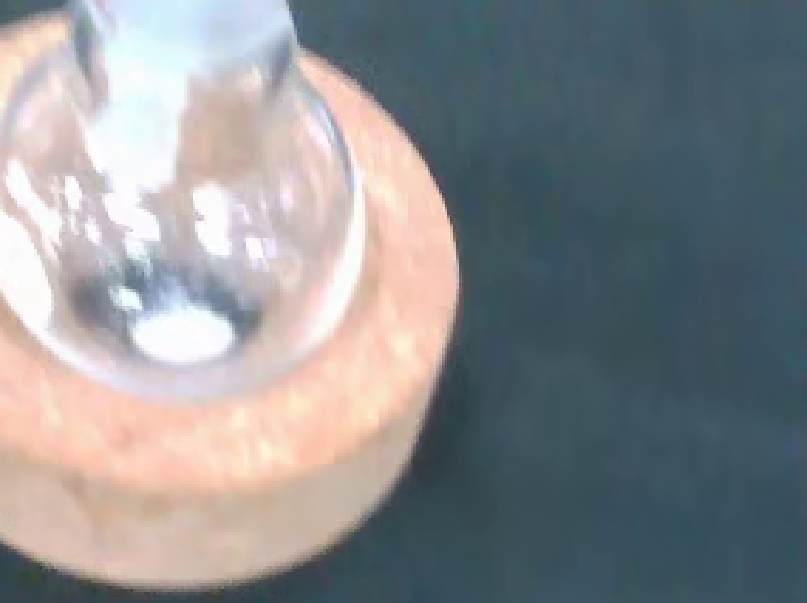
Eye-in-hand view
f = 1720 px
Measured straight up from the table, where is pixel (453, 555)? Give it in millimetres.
about 0 mm
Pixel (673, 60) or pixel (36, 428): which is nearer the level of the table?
pixel (673, 60)
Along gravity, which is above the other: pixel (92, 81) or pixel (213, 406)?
pixel (92, 81)
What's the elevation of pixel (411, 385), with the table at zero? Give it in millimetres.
about 30 mm
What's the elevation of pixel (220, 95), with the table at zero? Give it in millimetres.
about 67 mm
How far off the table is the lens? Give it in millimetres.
about 228 mm
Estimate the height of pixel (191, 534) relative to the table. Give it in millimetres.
about 18 mm
